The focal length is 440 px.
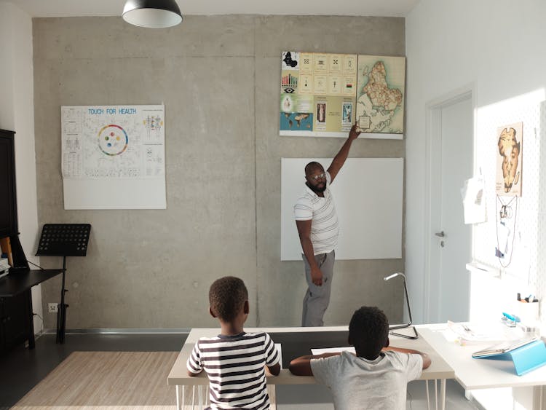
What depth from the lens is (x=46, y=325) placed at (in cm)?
440

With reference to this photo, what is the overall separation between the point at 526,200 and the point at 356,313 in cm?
133

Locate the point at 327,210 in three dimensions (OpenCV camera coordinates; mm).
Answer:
(465, 44, 3770)

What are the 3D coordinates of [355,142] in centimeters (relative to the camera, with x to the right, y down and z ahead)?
(81, -61, 429)

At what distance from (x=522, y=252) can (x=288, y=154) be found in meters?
2.34

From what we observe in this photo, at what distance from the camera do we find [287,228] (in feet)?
14.1

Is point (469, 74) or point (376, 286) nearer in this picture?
point (469, 74)

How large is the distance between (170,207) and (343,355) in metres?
2.95

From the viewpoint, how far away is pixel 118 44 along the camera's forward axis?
421 centimetres

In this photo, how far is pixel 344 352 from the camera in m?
1.72

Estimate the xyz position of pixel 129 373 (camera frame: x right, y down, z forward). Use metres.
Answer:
(-1.13, 1.34, 3.48)

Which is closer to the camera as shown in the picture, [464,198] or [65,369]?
[464,198]

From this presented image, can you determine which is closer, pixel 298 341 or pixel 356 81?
pixel 298 341

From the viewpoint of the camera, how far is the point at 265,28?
421 centimetres

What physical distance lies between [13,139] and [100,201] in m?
0.92

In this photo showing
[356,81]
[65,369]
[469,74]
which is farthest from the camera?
[356,81]

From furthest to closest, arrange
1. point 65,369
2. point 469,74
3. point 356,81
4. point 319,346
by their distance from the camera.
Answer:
point 356,81 → point 65,369 → point 469,74 → point 319,346

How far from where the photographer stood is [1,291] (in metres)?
3.26

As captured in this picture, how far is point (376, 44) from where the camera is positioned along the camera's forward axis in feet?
14.0

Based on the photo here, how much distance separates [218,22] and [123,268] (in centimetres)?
256

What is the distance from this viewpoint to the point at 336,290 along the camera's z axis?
440 cm

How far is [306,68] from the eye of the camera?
421 cm

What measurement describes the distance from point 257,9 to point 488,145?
8.07ft
